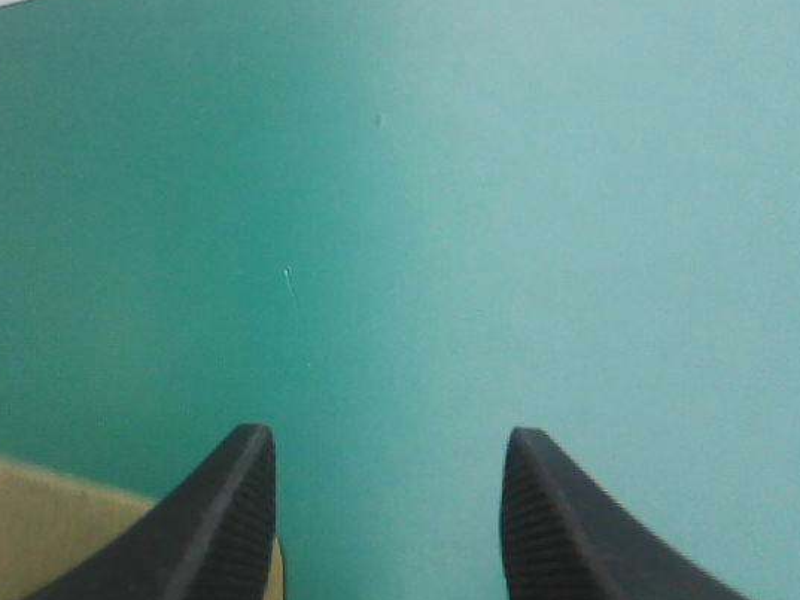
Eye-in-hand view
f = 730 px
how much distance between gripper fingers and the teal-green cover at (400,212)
22.2 centimetres
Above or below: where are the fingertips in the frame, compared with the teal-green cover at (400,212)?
below
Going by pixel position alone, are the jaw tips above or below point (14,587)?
above
